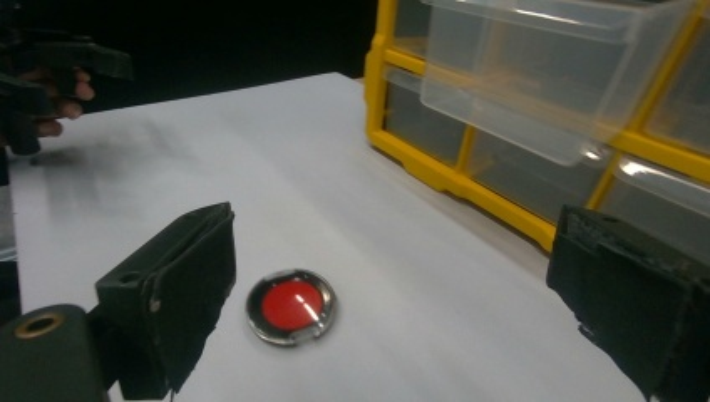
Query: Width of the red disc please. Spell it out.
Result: four centimetres
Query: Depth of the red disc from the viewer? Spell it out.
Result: twenty-five centimetres
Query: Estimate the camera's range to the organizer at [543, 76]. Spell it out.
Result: twenty centimetres
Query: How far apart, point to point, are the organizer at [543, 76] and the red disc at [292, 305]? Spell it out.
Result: twenty-one centimetres
